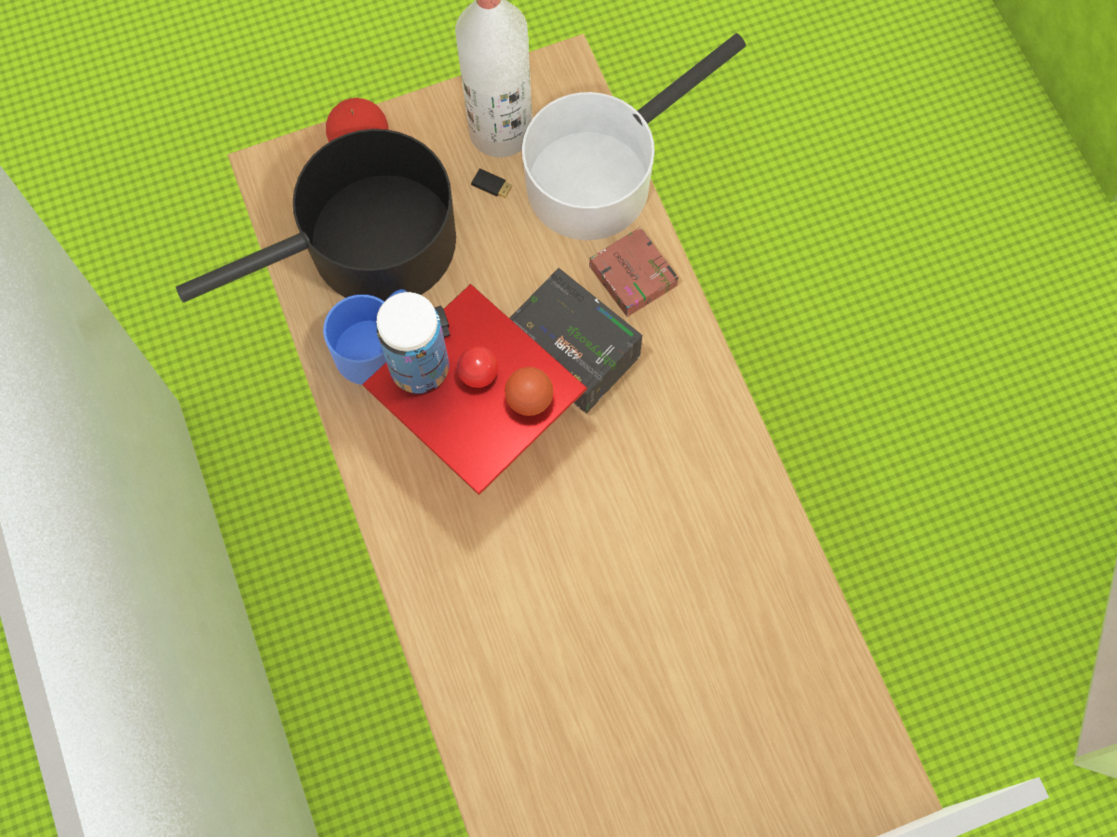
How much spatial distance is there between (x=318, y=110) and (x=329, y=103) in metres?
0.02

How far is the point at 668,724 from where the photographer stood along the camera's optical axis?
5.611ft

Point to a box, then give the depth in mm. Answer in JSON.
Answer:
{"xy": [580, 335], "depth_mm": 1797}

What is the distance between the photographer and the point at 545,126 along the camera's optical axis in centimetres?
192.0

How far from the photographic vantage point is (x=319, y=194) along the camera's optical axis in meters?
1.91

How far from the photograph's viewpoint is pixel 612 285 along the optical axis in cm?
186.8

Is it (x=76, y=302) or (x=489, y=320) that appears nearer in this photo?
(x=489, y=320)

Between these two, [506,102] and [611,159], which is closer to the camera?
[506,102]

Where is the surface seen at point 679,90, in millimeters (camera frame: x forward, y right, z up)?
(1877, 158, 426)

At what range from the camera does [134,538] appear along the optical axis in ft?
5.91

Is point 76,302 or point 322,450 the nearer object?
point 76,302

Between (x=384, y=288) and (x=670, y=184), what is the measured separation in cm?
107.9

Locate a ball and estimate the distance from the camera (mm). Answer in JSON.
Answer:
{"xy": [529, 391], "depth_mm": 1658}

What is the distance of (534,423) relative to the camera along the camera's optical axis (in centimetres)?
170.3

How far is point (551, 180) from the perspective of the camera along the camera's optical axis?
6.391ft

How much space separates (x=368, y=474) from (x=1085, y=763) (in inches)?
52.45

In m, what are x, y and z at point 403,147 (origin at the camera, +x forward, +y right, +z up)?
(1.876, -0.201, 0.352)

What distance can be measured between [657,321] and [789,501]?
292mm

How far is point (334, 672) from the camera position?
248.1 cm
